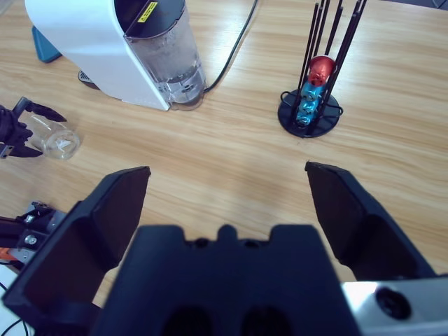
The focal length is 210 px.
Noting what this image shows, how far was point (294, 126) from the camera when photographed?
15.09 inches

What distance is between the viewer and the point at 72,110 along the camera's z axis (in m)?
0.495

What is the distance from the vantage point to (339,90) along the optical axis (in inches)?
15.97

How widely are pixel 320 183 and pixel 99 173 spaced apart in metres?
0.444

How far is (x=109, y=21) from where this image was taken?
0.280 m

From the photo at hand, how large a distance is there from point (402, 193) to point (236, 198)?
0.870 feet

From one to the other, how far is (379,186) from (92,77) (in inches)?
23.05

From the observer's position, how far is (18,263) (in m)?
0.393

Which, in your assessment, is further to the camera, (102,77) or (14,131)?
(102,77)

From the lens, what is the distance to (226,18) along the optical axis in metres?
0.522

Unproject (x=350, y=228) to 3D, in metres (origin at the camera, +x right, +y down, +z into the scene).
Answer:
(0.047, 0.020, 0.080)

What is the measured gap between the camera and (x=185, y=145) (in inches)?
16.43

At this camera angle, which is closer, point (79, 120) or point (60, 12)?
point (60, 12)

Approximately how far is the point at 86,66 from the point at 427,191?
64.5cm

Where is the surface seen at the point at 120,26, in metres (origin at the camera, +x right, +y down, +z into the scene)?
(-0.153, -0.212, 0.289)

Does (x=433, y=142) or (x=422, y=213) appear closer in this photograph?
(x=422, y=213)

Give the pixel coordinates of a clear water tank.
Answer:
[169,63]

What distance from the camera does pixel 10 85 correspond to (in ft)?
1.888
